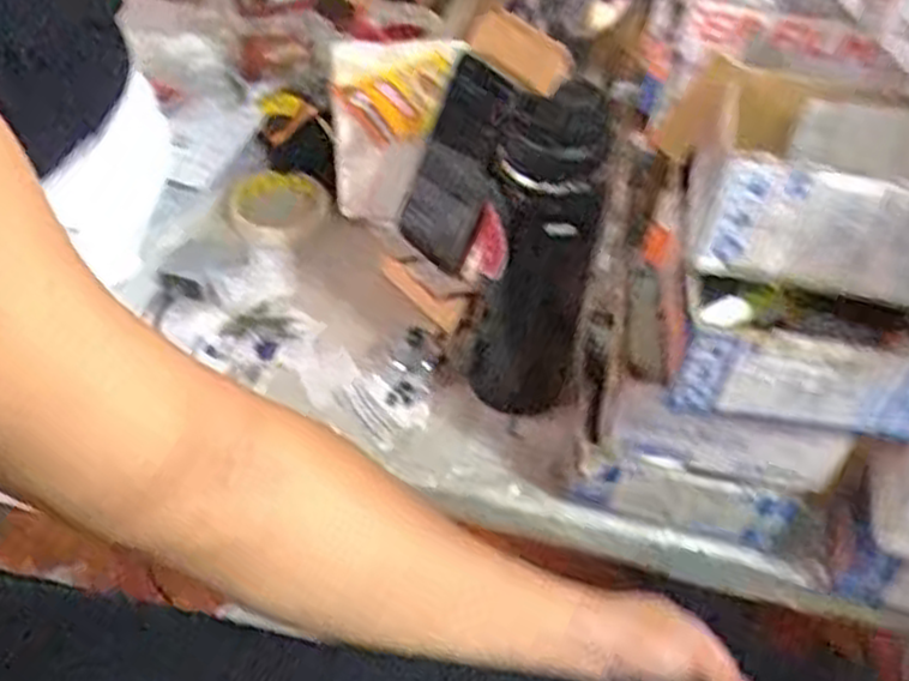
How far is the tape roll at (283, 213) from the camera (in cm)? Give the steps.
Endpoints: (222, 209), (330, 209)
Physical size ~ 10.6 cm
Size in the image = 330 - 222 = 108 px
Focal length ~ 910 px
Distance = focal length * physical size / size in the image = 910 * 10.6 / 108 = 89.3 cm
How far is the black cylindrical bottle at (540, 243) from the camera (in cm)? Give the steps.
Endpoints: (563, 83), (517, 416)
Physical size ~ 25.4 cm
Size in the image = sqrt((563 - 517)**2 + (416 - 83)**2) = 336 px
Distance = focal length * physical size / size in the image = 910 * 25.4 / 336 = 68.8 cm
